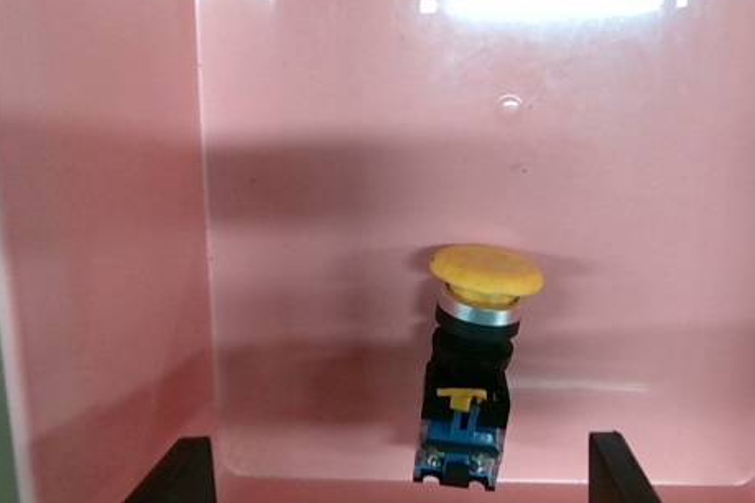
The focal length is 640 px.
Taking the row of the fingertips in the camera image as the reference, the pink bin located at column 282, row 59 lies above it.
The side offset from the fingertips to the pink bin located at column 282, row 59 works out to 4 centimeters to the left.
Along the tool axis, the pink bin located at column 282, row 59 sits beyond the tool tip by 7 centimeters.
